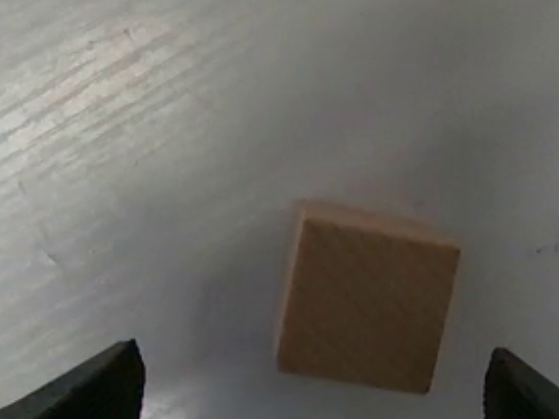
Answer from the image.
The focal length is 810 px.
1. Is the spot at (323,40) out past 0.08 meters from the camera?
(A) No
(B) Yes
B
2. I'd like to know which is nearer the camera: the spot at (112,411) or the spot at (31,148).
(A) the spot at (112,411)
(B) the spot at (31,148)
A
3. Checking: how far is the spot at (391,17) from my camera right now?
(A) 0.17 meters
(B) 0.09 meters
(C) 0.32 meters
A
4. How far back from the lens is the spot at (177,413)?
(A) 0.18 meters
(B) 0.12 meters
A
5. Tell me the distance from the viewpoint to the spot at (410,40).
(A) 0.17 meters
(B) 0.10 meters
A
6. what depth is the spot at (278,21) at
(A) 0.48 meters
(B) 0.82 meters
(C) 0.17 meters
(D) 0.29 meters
C
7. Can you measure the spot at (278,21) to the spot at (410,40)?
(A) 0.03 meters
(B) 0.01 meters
A
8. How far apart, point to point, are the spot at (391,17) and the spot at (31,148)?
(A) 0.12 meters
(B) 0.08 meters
B
